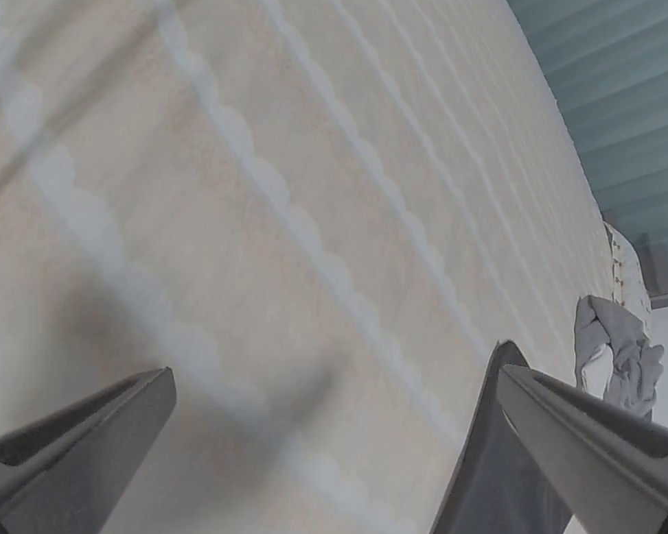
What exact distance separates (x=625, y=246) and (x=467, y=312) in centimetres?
134.4

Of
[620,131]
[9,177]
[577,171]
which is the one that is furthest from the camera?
[620,131]

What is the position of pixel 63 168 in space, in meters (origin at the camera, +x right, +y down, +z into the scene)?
(-0.091, -0.030, 0.099)

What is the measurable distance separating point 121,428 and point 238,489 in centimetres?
7.4

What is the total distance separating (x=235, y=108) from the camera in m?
0.151

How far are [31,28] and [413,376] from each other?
0.255 m

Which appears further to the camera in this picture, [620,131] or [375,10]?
[620,131]

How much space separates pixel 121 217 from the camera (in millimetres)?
113

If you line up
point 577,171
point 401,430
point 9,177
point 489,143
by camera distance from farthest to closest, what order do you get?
point 577,171 → point 489,143 → point 401,430 → point 9,177

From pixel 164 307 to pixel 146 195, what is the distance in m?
0.041

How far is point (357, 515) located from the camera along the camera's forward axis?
0.167m

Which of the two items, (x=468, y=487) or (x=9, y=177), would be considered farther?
(x=468, y=487)

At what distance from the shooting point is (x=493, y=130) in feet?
1.305

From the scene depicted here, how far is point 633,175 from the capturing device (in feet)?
4.186

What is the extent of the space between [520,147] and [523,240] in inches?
6.95

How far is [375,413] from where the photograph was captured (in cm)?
18.8

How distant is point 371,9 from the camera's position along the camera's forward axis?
0.250 meters

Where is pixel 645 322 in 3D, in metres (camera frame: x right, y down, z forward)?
(0.963, 0.214, 0.901)

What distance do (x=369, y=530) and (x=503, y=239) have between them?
29.4 cm

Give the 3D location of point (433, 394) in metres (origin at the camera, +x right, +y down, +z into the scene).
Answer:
(0.064, 0.085, 0.228)

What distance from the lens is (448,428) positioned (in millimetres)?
236

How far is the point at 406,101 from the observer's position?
0.848 feet

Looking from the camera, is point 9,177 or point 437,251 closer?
point 9,177
